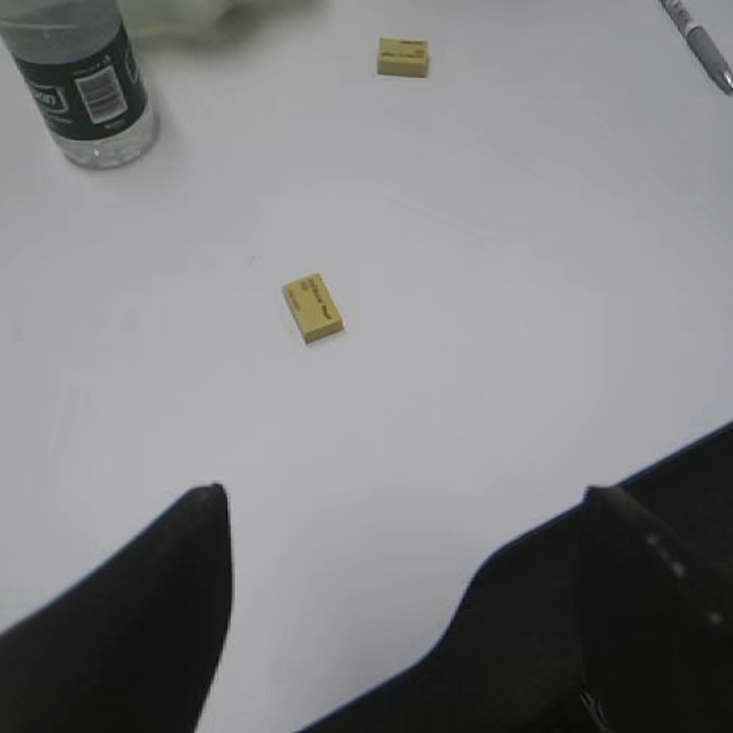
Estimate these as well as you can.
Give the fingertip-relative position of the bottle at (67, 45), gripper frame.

left: 15.9 centimeters, then up: 7.4 centimeters, then forward: 29.6 centimeters

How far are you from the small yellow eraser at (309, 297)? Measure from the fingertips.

about 27.4 centimeters

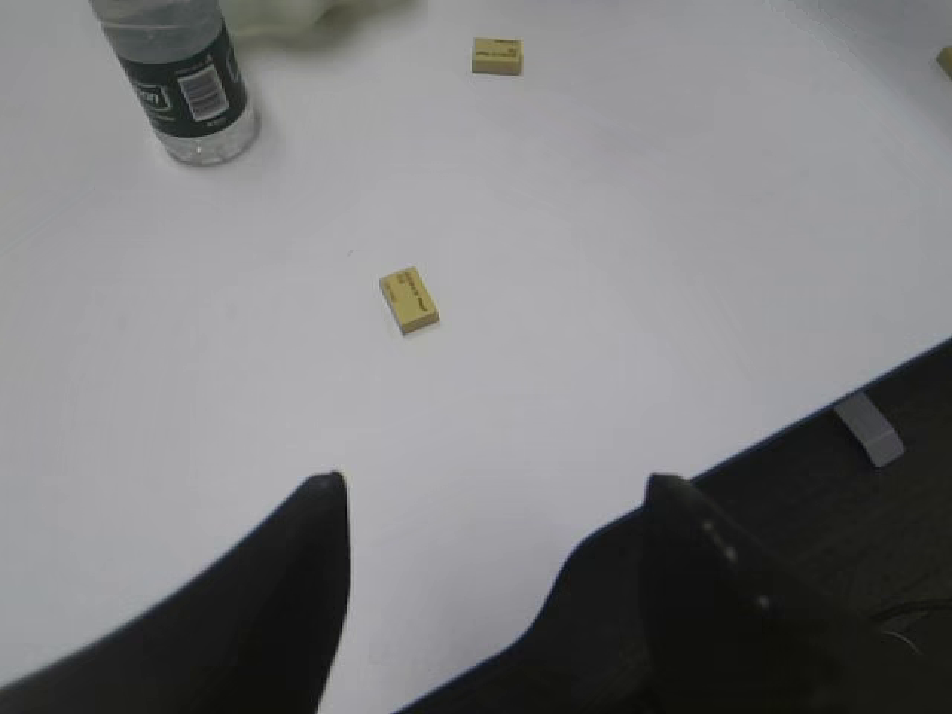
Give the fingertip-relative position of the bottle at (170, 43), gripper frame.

left: 15.8 centimeters, then up: 7.4 centimeters, then forward: 29.6 centimeters

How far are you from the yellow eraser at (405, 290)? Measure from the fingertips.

about 27.3 centimeters

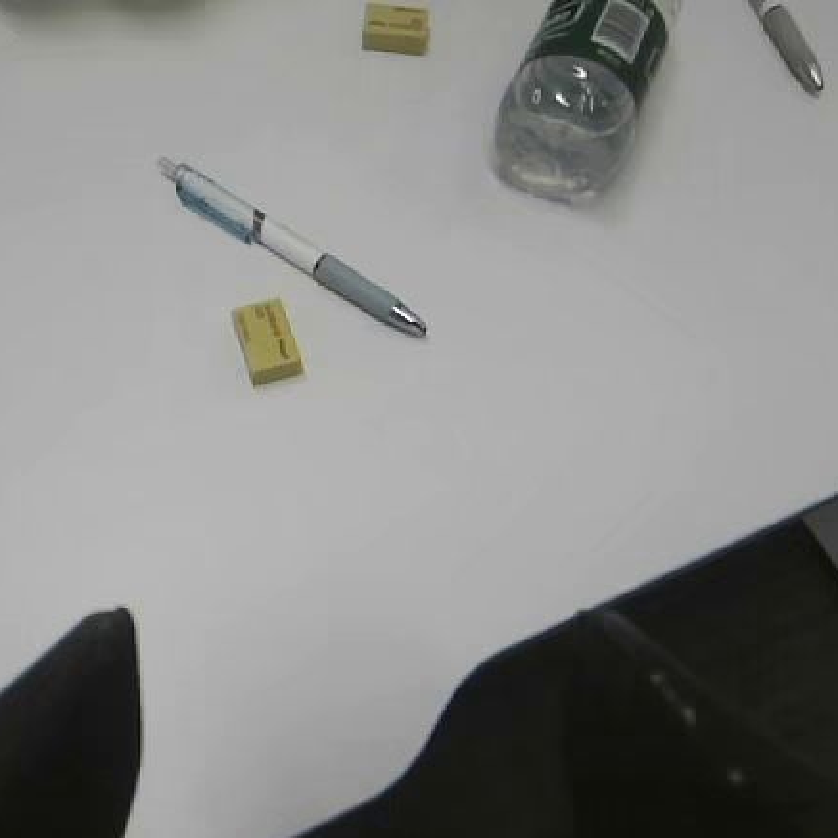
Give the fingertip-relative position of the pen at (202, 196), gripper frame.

left: 6.1 centimeters, then up: 1.7 centimeters, then forward: 32.8 centimeters

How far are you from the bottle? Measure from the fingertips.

about 33.5 centimeters

